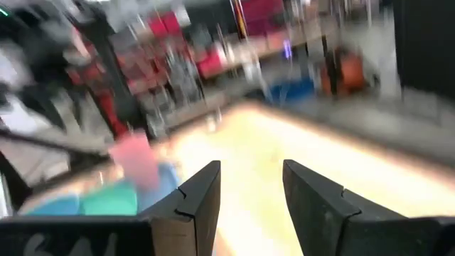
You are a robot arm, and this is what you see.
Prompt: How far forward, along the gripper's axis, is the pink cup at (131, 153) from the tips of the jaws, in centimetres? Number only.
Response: 30.2

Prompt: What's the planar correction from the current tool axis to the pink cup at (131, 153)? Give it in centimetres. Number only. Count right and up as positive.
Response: -19.7, -14.5

